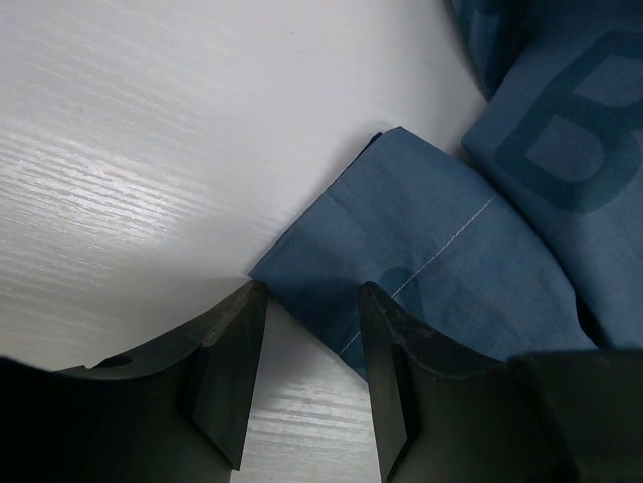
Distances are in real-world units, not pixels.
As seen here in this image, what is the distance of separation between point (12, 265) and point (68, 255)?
15 mm

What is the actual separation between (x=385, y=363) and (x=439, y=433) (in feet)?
0.10

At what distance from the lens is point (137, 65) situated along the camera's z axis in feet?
0.42

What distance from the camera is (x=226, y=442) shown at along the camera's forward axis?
0.332 feet

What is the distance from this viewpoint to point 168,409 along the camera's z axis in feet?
0.21

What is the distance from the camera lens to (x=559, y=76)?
5.10 inches

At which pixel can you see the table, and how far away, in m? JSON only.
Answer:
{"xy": [151, 151], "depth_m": 0.130}

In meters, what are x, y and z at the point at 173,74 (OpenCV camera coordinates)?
(-0.051, -0.058, 0.132)

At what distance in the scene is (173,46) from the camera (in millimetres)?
132

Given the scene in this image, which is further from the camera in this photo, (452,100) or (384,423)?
(452,100)

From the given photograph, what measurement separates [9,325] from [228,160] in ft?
0.28

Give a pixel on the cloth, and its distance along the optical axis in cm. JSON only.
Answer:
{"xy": [452, 231], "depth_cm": 14.4}

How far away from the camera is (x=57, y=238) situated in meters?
0.12

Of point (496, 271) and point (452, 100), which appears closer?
point (496, 271)

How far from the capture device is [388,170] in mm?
146

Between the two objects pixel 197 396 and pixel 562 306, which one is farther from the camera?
pixel 562 306

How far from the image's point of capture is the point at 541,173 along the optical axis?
13.0cm

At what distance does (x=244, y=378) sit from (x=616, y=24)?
0.16 meters

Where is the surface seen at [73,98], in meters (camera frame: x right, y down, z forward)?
(-0.079, -0.047, 0.123)
